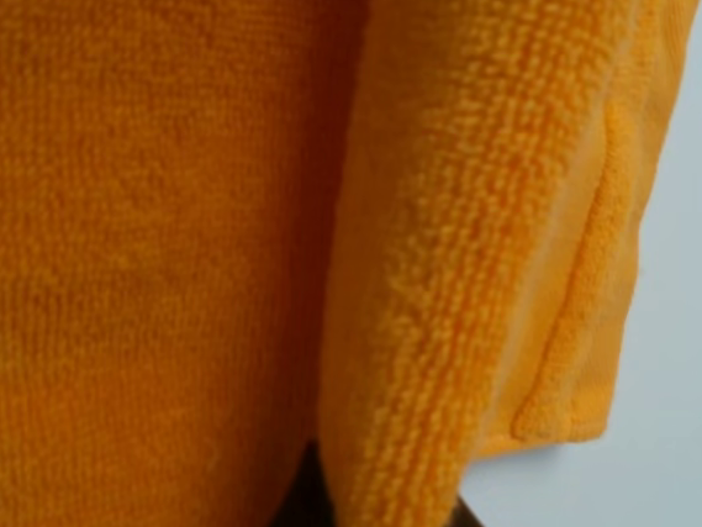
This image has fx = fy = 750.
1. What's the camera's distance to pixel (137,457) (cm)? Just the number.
12.2
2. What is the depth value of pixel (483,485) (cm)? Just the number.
21.7
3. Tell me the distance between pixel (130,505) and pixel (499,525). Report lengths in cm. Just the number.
14.9
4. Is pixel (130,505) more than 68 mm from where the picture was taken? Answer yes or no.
yes
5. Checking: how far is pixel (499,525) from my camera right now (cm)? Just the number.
22.9
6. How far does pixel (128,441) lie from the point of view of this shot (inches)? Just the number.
4.8
